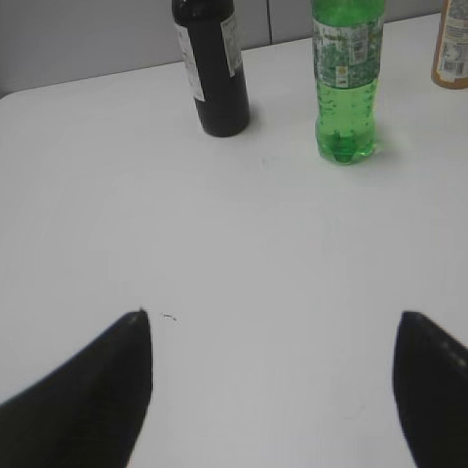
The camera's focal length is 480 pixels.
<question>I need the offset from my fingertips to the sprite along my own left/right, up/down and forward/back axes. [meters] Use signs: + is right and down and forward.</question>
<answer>0.069, -0.041, 0.332</answer>
